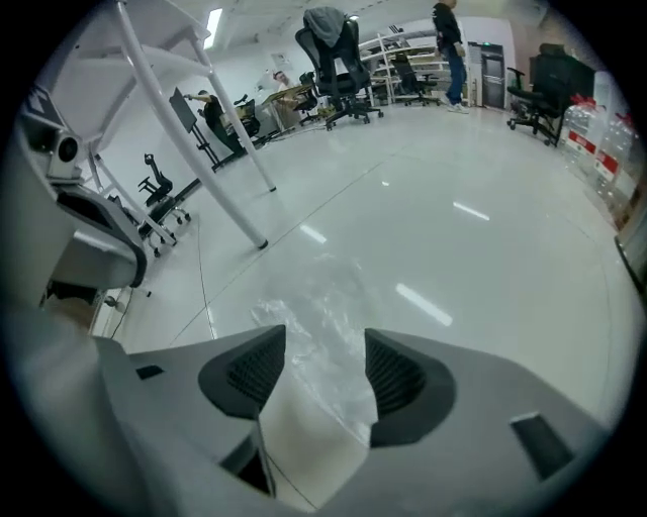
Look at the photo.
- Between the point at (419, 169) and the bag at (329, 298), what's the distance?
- It comes to 18.0 in.
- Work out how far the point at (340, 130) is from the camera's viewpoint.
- 42.5 in, roughly.
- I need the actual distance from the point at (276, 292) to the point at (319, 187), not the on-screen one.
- Roughly 14.0 in in a straight line.
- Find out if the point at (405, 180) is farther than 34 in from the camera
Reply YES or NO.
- NO
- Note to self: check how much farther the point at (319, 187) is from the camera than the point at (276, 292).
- The point at (319, 187) is 7.8 in farther back.
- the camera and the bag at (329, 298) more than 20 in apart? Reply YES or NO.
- NO
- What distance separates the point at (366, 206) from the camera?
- Estimated at 13.2 in.
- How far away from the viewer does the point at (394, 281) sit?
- Somewhere near 8.3 in.
